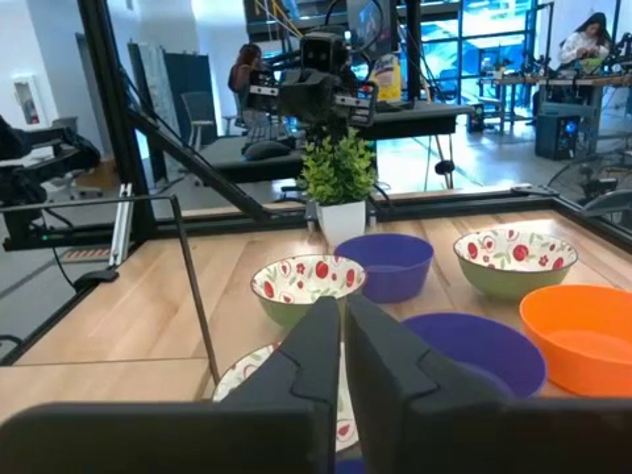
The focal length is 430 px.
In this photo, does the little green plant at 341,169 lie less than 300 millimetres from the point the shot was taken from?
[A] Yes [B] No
B

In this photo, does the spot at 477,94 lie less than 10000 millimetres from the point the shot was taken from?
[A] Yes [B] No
A

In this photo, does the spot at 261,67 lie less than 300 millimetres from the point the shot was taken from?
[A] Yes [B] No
B

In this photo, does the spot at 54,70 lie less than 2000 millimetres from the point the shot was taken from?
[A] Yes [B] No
B

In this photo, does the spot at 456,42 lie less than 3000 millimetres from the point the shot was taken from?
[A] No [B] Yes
A

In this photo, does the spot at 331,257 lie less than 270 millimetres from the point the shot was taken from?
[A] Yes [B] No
B

